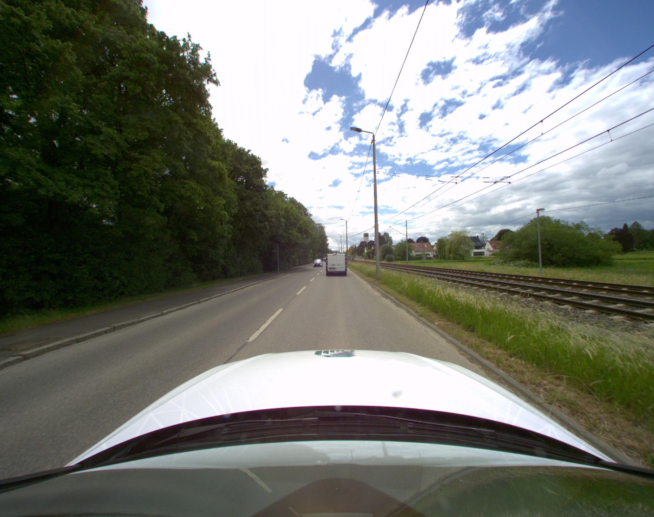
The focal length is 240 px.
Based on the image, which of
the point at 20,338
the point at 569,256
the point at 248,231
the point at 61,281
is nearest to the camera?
the point at 20,338

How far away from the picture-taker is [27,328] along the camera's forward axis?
19.5 ft

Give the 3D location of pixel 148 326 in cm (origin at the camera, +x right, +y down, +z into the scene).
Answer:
(-466, 174, 625)

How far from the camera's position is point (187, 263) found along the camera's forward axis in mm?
16134

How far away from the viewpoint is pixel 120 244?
10.9 m

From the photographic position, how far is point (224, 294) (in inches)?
461

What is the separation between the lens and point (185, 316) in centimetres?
712

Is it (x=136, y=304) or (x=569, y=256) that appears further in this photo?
(x=569, y=256)

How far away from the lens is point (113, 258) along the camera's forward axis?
10688 millimetres

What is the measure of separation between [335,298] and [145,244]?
950cm

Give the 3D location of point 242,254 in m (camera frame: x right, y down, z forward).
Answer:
(-8.32, -0.25, 22.80)

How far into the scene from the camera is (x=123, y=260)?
10983 millimetres

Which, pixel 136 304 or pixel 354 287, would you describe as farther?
pixel 354 287

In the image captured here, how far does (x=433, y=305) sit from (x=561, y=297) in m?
5.72

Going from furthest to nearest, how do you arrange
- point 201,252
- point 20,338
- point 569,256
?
point 569,256 → point 201,252 → point 20,338

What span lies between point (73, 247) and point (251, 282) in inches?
343

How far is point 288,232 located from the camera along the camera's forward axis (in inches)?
1206

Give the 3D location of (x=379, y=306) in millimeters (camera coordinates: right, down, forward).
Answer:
(1526, 1559, 7854)

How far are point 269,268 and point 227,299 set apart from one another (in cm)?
2487

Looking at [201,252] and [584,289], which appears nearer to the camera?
[584,289]

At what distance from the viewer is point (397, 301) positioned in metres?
8.51

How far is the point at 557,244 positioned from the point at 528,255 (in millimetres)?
4067

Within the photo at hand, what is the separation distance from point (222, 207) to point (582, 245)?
48.0m
